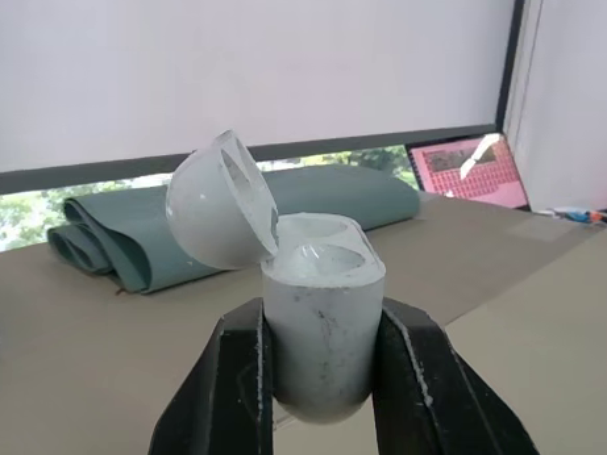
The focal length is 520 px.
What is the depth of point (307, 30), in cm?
89.8
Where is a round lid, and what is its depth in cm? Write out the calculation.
Location: (221, 213)
Opposite edges: (192, 154), (248, 266)
Apparent span = √((248 - 192)² + (266 - 154)²) = 125 px
Physical span ≈ 2.0 cm
Depth = focal length × physical span / apparent span = 520 × 2.0 / 125 = 8.3 cm
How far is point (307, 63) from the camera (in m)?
0.918
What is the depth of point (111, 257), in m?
0.431
